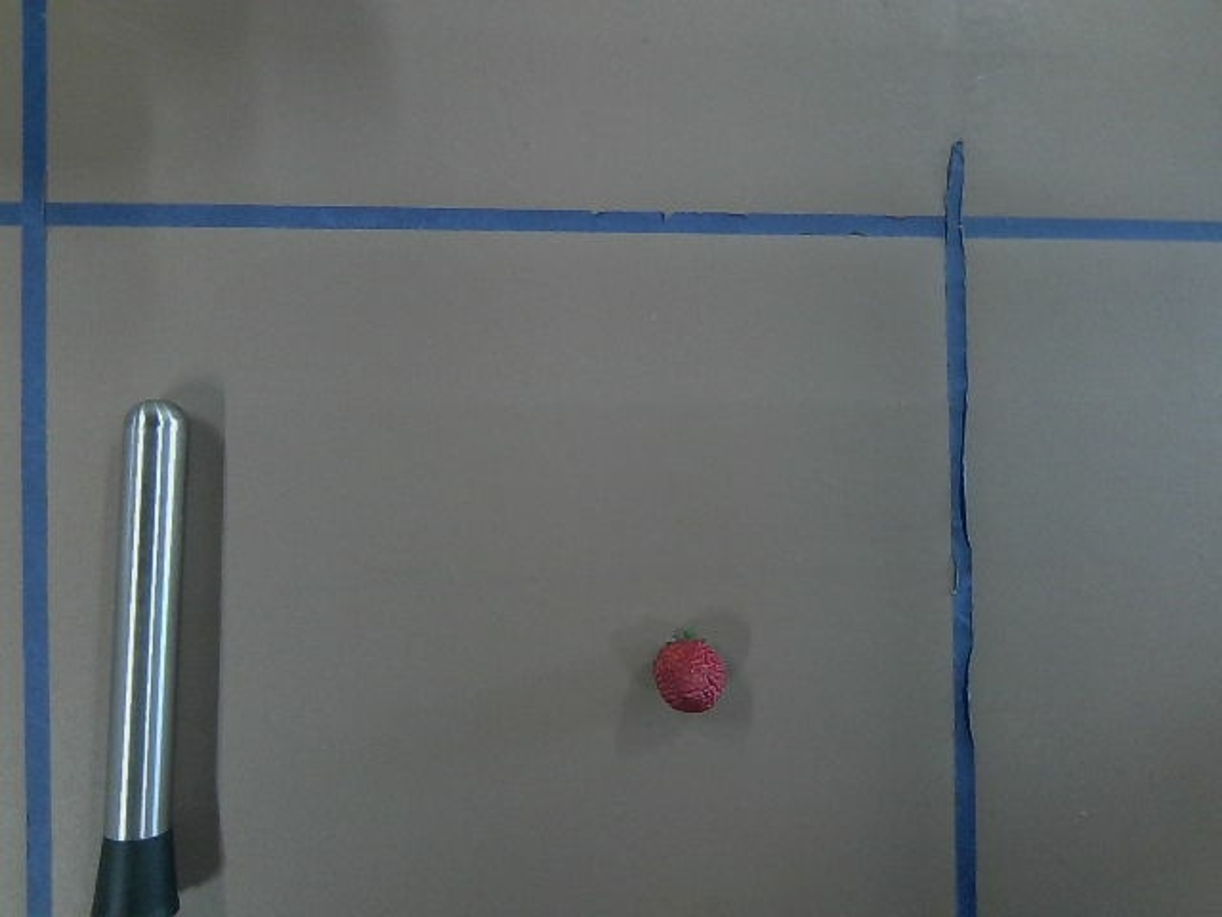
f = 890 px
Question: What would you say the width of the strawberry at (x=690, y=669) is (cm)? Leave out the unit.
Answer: 3.2

